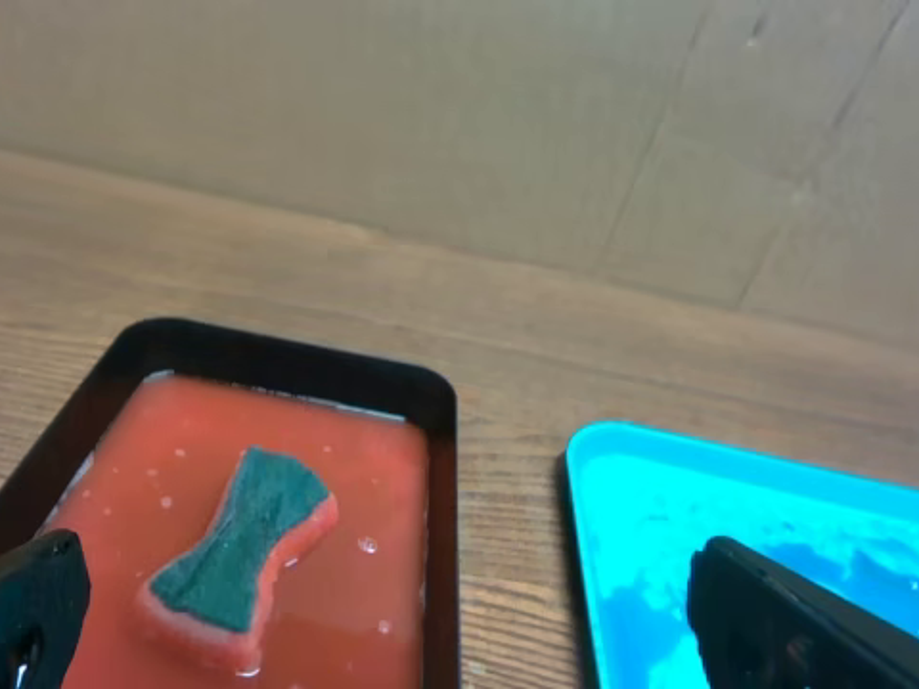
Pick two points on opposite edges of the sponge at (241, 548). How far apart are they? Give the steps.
Real size ~ 9.3 cm
Edges: (186, 651), (291, 458)
Size in pixels = sqrt((291 - 186)**2 + (651 - 458)**2) = 220 px
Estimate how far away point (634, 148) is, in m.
0.549
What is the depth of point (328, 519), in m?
0.290
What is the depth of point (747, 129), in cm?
53.1
